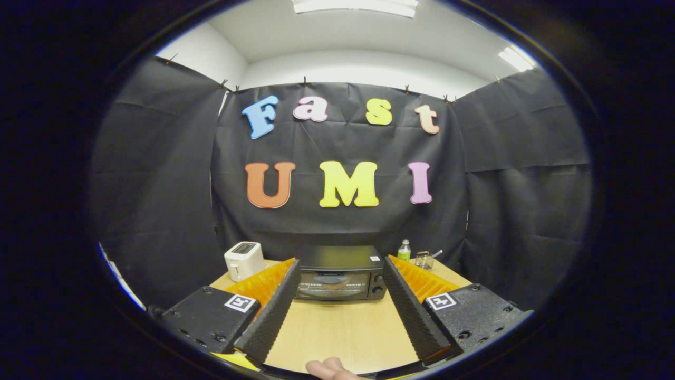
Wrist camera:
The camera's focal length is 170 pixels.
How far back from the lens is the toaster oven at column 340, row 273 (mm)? 471 millimetres
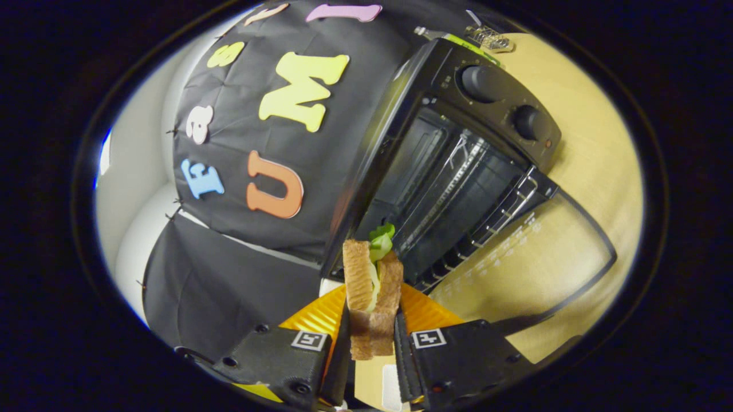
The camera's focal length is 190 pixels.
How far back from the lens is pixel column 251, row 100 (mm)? 486 millimetres
